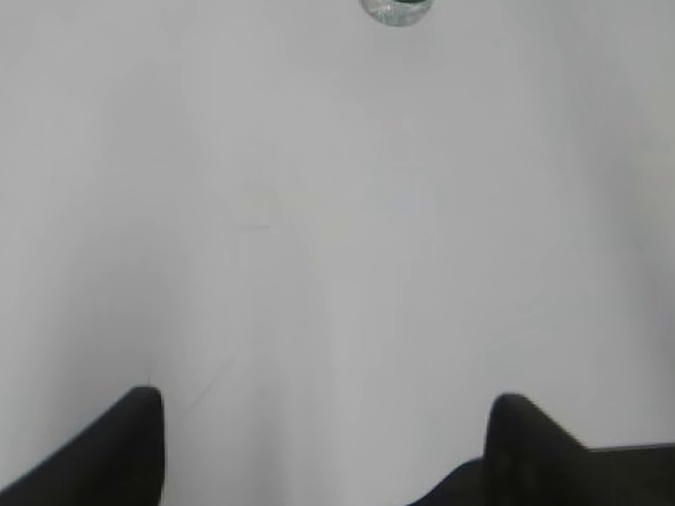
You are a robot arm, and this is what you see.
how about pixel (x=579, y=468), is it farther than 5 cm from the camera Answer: Yes
